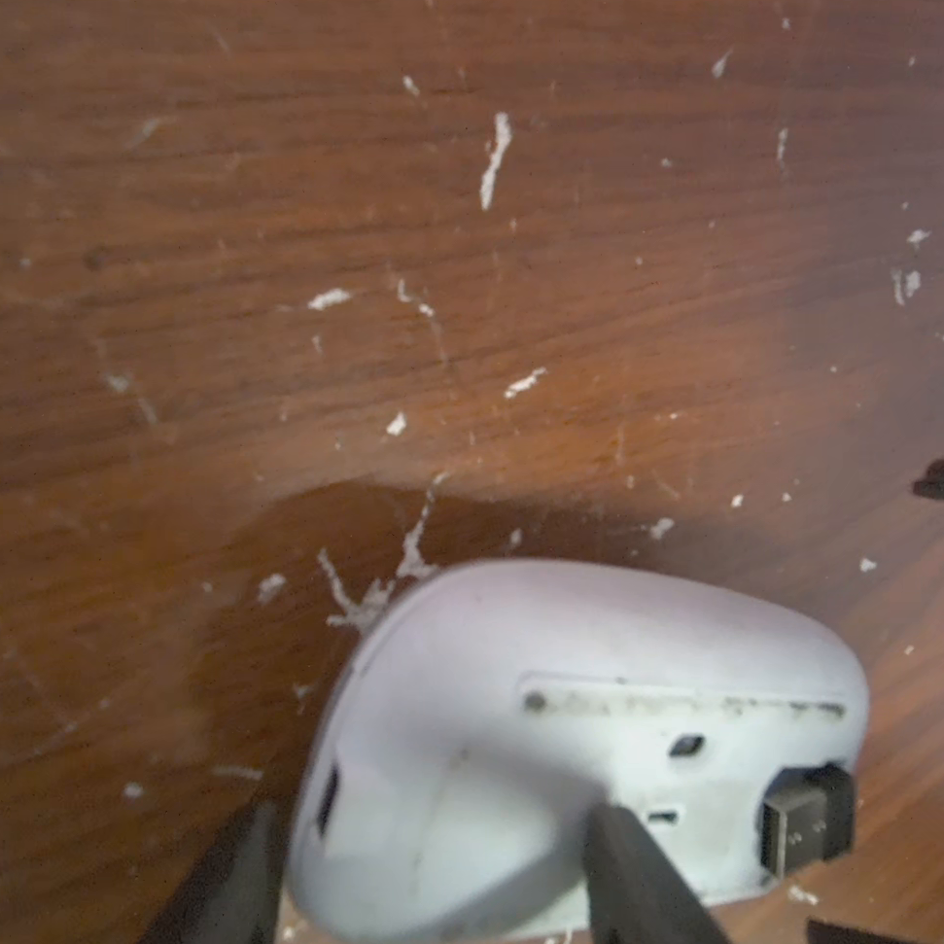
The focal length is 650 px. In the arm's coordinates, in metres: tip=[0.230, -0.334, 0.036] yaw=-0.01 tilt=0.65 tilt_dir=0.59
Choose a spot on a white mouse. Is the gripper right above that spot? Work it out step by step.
White mouse: at (549, 686)
Going straight down, the gripper lands at: (423, 801)
Offset right in the image ≈ 0.013 m
Offset up in the image ≈ 0.018 m
Image right, in the arm's axes = (cos(yaw), sin(yaw)) = (cos(-0.01), sin(-0.01)) = (1.000, -0.010)
Image up, in the arm's axes = (-sin(yaw), cos(yaw)) = (0.010, 1.000)
Move = offset right × image right + offset up × image up = 0.013 × (1.000, -0.010) + 0.018 × (0.010, 1.000) = (0.013, 0.018) m
Goal = tip + move = (0.230, -0.334) + (0.013, 0.018) = (0.243, -0.316) m
Length of the move = √(0.013² + 0.018²) = 0.022 m
Lined up (within 0.02 m)? 0.022 ≥ 0.02, so no
